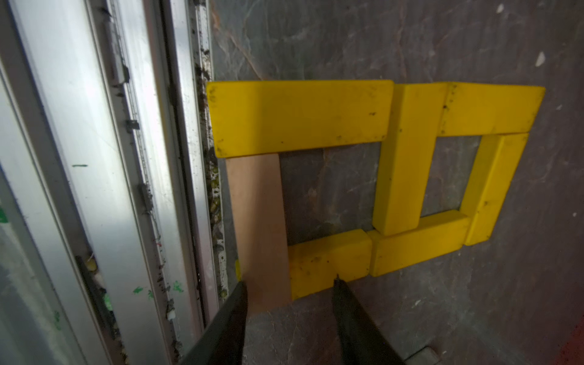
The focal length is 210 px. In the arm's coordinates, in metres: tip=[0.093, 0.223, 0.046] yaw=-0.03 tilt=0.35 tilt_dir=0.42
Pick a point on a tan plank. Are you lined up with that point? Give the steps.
Tan plank: pixel (258, 221)
Spot straight below the gripper: (278, 263)
Gap right in the picture: about -0.010 m
Gap up in the picture: about 0.026 m
Picture right, in the arm's axes = (cos(yaw), sin(yaw)) = (cos(-0.03), sin(-0.03)) = (1.000, -0.030)
Picture up, in the arm's axes = (-sin(yaw), cos(yaw)) = (0.030, 1.000)
Move = gap right * picture right + gap up * picture up = -0.010 * (1.000, -0.030) + 0.026 * (0.030, 1.000) = (-0.009, 0.026) m
Goal = tip + move = (0.093, 0.223) + (-0.009, 0.026) = (0.084, 0.249) m
Length of the move = sqrt((-0.009)^2 + 0.026^2) = 0.028 m
Lined up (within 0.02 m)? 0.028 >= 0.02, so no
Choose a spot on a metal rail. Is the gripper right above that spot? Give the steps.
Metal rail: pixel (94, 158)
Spot straight below the gripper: (278, 263)
Gap right in the picture: about -0.078 m
Gap up in the picture: about 0.058 m
Picture right, in the arm's axes = (cos(yaw), sin(yaw)) = (cos(-0.03), sin(-0.03)) = (1.000, -0.030)
Picture up, in the arm's axes = (-sin(yaw), cos(yaw)) = (0.030, 1.000)
Move = gap right * picture right + gap up * picture up = -0.078 * (1.000, -0.030) + 0.058 * (0.030, 1.000) = (-0.076, 0.060) m
Goal = tip + move = (0.093, 0.223) + (-0.076, 0.060) = (0.017, 0.283) m
Length of the move = sqrt((-0.076)^2 + 0.060^2) = 0.097 m
Lined up (within 0.02 m)? 0.097 >= 0.02, so no
